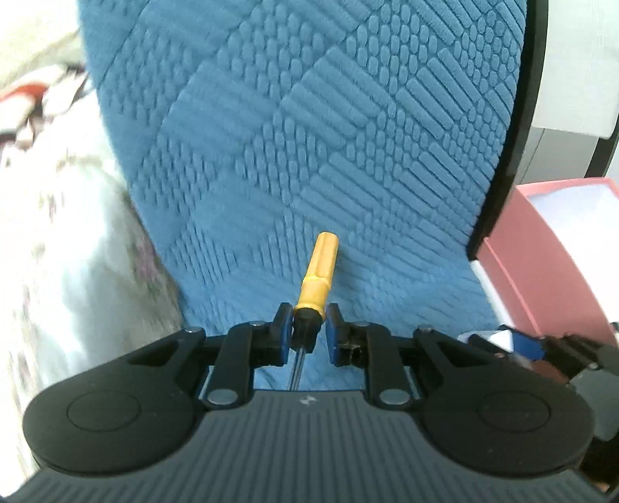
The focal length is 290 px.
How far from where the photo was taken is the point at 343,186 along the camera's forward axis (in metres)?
0.253

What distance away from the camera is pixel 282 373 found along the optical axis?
0.854 ft

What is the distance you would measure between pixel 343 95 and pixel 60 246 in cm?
27.0

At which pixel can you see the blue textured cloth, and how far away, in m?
(311, 133), 0.221 m

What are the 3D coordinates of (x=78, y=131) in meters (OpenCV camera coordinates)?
(-0.281, -0.144, 0.248)

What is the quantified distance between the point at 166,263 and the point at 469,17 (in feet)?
1.210

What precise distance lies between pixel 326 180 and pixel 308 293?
13.1 centimetres

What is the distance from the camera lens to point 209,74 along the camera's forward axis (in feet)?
0.574

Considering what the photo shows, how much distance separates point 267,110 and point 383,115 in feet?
0.304

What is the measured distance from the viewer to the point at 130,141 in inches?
7.67

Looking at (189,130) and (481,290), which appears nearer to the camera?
(189,130)

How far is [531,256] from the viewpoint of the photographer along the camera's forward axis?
24.1 cm

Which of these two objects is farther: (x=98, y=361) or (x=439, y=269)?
(x=439, y=269)

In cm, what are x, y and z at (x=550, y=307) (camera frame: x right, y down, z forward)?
(24.2, 5.8, 21.6)

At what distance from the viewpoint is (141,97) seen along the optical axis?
0.176 meters

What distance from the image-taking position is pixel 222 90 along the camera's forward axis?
7.30 inches

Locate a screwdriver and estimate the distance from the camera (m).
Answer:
(319, 270), 0.164 m

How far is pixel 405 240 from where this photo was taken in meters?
0.310

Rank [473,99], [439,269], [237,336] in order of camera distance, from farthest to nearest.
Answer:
[439,269] → [473,99] → [237,336]
